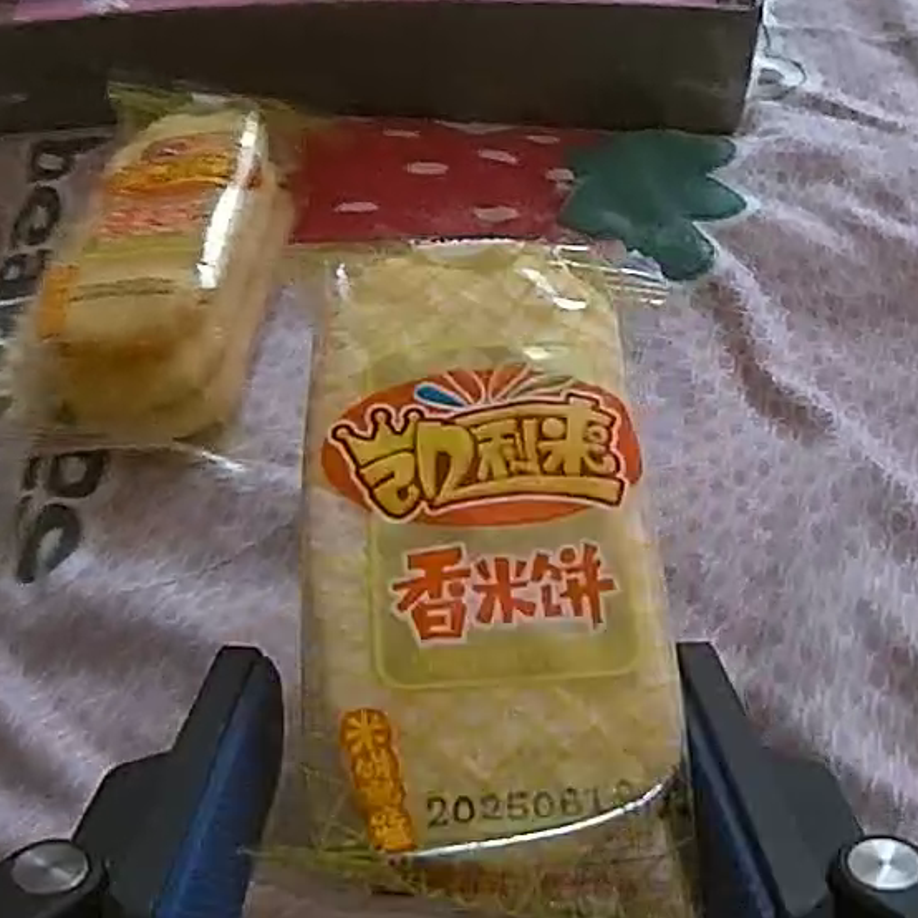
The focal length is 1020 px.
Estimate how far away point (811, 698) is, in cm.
14.8
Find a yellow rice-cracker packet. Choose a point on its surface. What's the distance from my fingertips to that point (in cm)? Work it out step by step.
Where the fingertips would meet: at (479, 690), depth: about 12.9 cm
Yellow rice-cracker packet: at (483, 545), depth: about 10.8 cm
Forward = object depth - fingertip depth = 10.8 - 12.9 = -2.1 cm
Right of the fingertips: about 0.0 cm
Down from the fingertips: about -2.2 cm
Straight-line distance = sqrt(forward^2 + right^2 + down^2) = sqrt((-2.1)^2 + 0.0^2 + (-2.2)^2) = 3.0 cm
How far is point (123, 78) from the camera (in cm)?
24.4
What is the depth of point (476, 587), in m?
0.11
